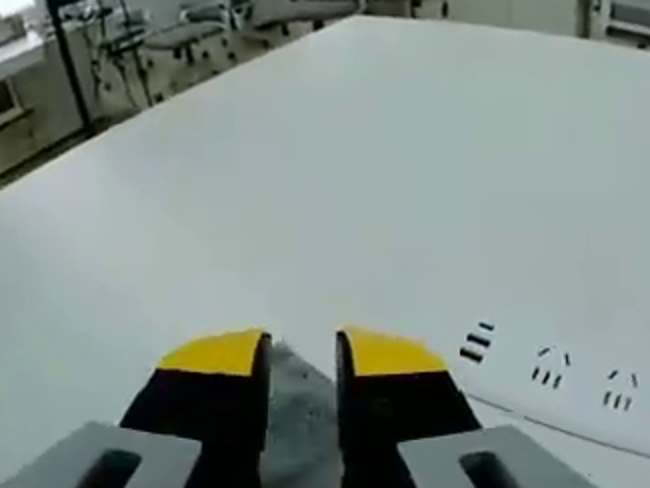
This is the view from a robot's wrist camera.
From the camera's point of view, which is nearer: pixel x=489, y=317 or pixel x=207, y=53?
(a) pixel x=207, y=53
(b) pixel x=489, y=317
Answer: (b)
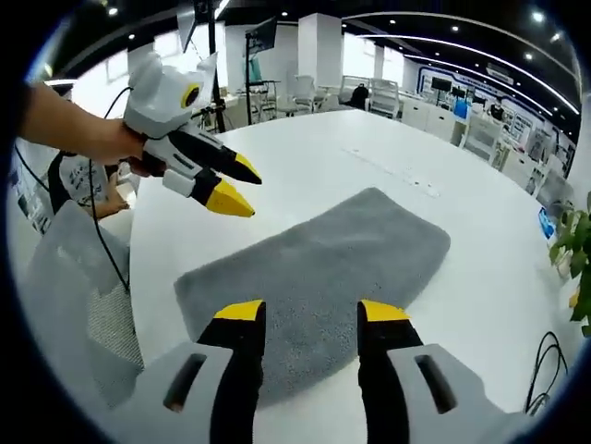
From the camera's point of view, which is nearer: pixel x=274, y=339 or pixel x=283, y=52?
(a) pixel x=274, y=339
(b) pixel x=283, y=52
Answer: (a)
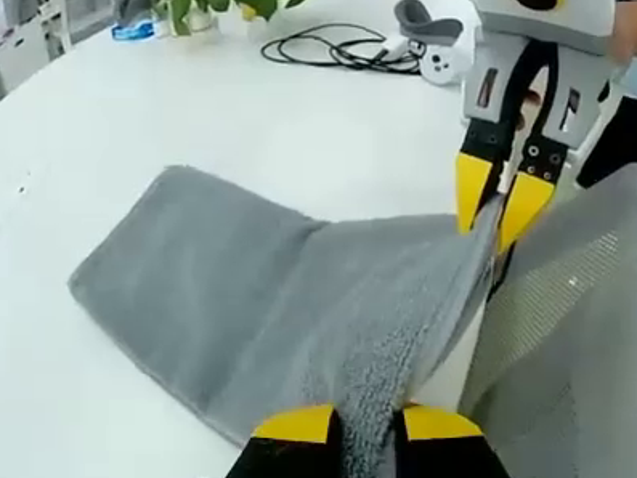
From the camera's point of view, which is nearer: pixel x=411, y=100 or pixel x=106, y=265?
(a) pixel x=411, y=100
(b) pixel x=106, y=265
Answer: (b)
